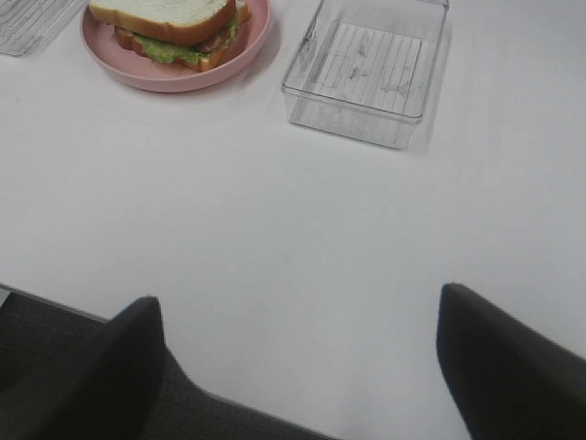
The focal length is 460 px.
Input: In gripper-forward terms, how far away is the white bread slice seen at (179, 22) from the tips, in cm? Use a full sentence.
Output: The remaining forward travel before the fingers are even with the white bread slice seen at (179, 22) is 38.7 cm.
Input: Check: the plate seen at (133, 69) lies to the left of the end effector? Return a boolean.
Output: True
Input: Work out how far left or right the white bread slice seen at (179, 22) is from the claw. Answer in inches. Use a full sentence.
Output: The sideways correction needed to align the end effector with the white bread slice seen at (179, 22) is 4.0 in to the left.
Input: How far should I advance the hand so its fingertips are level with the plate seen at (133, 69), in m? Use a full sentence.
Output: The axial distance from the jaws to the plate seen at (133, 69) is 0.409 m.
